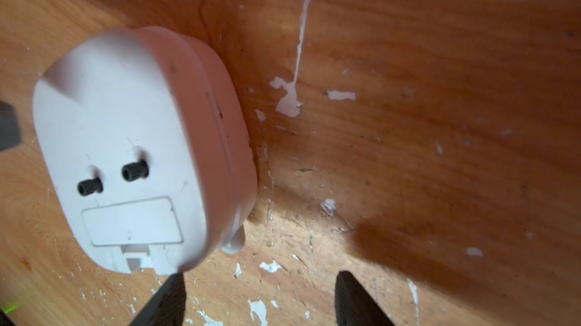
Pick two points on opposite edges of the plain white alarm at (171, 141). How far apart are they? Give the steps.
Physical size ~ 9.3 cm
Endpoints: (52, 182), (243, 118)
Size in pixels = sqrt((243 - 52)**2 + (182 - 118)**2) = 201 px
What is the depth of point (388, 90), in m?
0.09
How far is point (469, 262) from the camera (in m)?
0.09
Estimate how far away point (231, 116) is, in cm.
10.8
